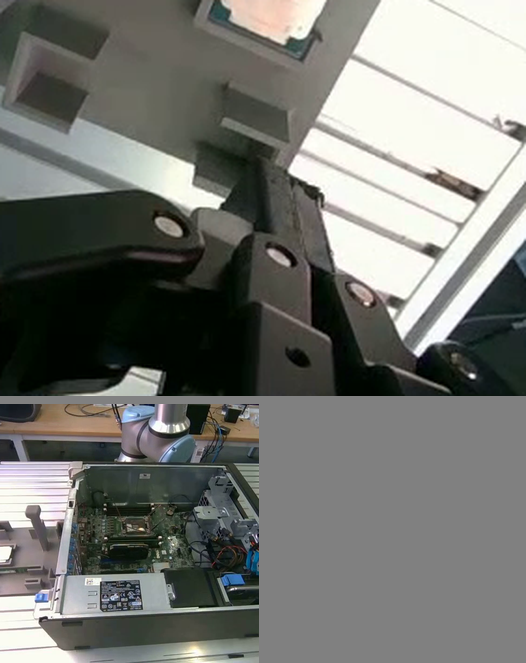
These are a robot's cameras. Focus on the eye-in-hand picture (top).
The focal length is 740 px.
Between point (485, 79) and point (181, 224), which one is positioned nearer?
point (181, 224)

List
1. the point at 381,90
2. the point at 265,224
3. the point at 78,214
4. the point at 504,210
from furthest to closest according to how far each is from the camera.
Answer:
the point at 504,210, the point at 381,90, the point at 265,224, the point at 78,214

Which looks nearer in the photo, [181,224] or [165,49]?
[181,224]

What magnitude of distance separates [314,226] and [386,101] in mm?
239

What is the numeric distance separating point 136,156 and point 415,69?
14.7 centimetres

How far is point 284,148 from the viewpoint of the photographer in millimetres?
337

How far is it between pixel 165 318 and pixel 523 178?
0.327m

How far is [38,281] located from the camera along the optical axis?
89 mm

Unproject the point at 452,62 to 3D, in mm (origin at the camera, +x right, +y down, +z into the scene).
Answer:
(91, -65, 366)

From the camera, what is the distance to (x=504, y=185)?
0.397 meters

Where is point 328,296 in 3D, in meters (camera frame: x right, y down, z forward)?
(0.011, 0.016, 0.123)

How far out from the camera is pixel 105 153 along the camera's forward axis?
386 mm

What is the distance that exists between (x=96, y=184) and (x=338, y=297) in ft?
0.966

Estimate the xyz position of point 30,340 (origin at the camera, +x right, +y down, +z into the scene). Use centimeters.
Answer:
(-3.1, 1.9, 9.5)

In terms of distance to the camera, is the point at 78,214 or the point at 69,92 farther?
the point at 69,92

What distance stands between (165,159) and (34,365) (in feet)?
0.966

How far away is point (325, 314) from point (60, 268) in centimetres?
4.7

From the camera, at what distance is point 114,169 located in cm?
39.1

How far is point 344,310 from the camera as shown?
0.386ft

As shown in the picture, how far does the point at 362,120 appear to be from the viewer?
1.245 ft

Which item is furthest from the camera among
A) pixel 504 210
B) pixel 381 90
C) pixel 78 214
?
pixel 504 210

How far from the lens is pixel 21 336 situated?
9.3cm

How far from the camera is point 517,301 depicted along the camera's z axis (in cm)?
143.9
